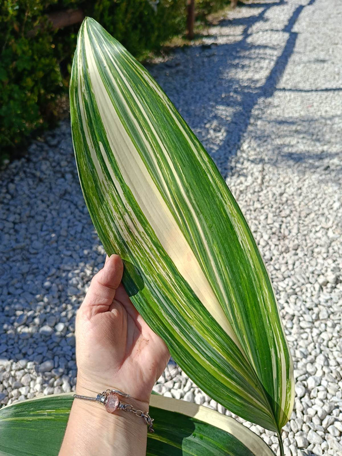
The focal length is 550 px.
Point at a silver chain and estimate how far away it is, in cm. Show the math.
Pixel: (120, 405)
Opposite edges: (75, 394), (153, 420)
Size in pixels = √((153 - 75)² + (420 - 394)²) = 82 px
Real size ≈ 6.6 cm
Distance from the camera = focal length × real size / size in pixels = 550 × 6.6 / 82 = 44.3 cm
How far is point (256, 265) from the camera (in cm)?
42.7
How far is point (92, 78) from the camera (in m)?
0.437
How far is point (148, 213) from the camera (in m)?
0.438
